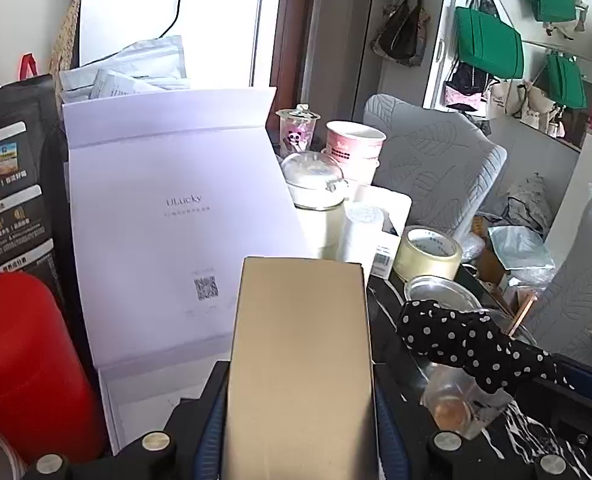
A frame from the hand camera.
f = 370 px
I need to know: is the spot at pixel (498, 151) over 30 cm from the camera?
yes
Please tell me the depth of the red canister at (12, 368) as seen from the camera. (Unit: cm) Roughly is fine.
15 cm
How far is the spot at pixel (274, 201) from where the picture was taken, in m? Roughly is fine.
0.38 m
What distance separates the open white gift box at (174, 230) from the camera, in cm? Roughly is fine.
33 cm
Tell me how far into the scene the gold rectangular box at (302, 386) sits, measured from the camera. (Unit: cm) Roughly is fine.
10 cm
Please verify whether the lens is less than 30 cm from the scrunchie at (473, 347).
yes
